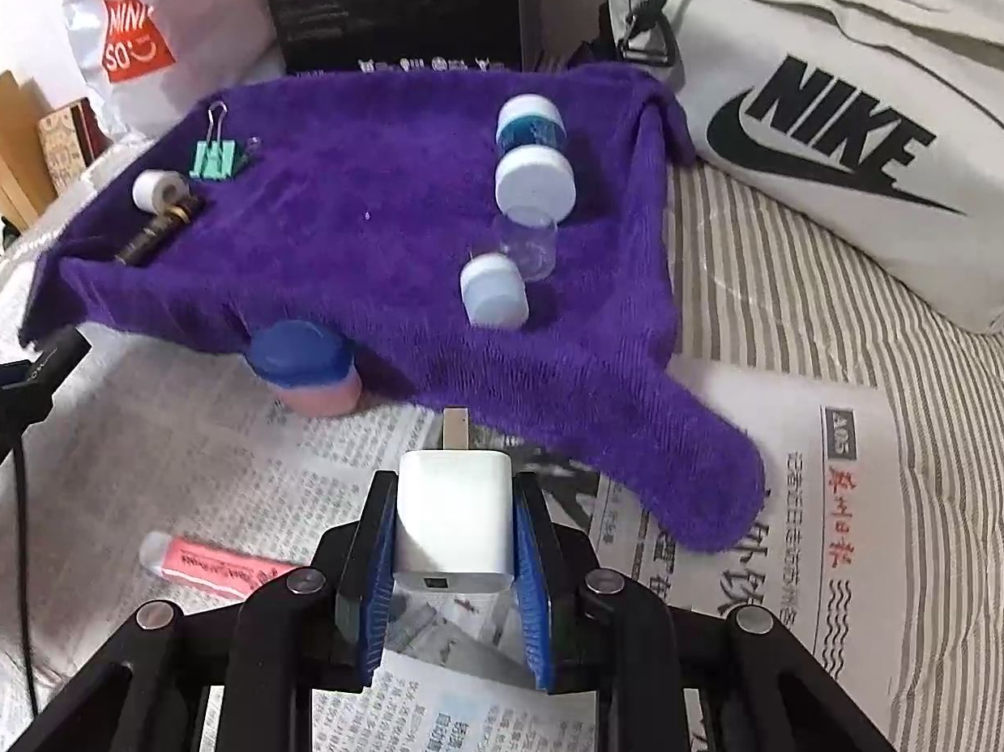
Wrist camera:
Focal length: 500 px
**With respect to the purple towel @ [361, 209], does the blue lid @ [289, 354] appear down or up in the frame?**
Down

**quick one: does the blue lid @ [289, 354] move right or left to get to the white cap @ [532, 180]?**
Right

**So in this shot, is the blue lid @ [289, 354] right or left of the white charger plug @ [455, 490]?**
Left

**Suppose the white charger plug @ [455, 490] doesn't move. Would the white cap @ [532, 180] have to travel farther from the camera or closer to the camera to reach it?**
Closer

